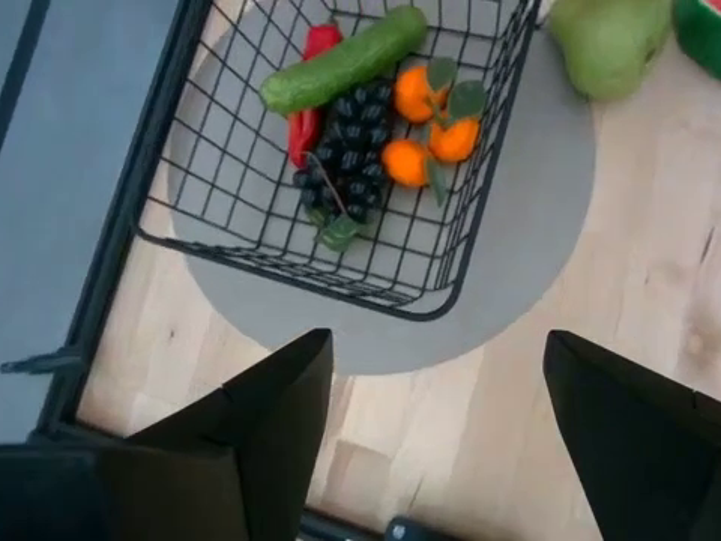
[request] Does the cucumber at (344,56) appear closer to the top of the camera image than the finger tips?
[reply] yes
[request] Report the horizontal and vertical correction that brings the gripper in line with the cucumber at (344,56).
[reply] left by 4.9 centimeters, up by 8.8 centimeters
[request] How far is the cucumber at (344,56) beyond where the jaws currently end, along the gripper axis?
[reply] 32.3 centimeters
